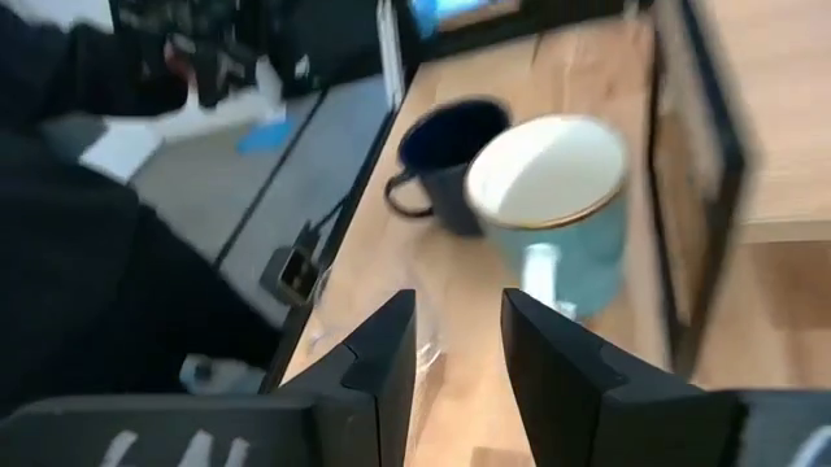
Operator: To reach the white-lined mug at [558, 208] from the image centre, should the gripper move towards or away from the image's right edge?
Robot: towards
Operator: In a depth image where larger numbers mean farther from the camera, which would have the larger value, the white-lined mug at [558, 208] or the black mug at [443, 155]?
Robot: the black mug
